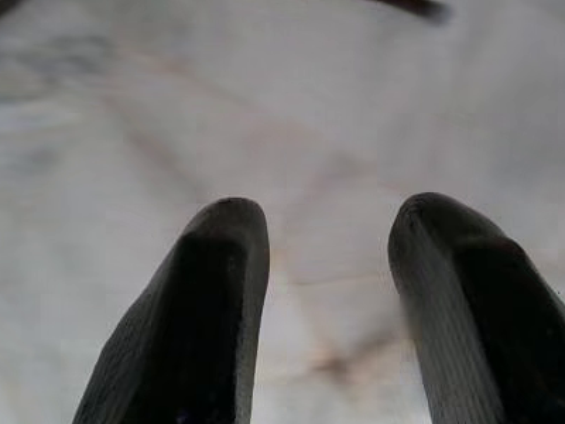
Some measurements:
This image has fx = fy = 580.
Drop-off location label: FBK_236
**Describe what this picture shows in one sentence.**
Two dark gripper fingers point over a pale, blurry, marble-like surface with brownish veins, with bits of dark objects at the top edge.

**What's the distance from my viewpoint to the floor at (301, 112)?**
about 72.3 cm

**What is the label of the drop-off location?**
The drop-off location is labelled FBK_236.

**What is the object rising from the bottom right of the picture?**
It is a dark gripper finger with a rounded tip.

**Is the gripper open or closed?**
It is open.

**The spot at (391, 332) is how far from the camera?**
about 66.3 cm

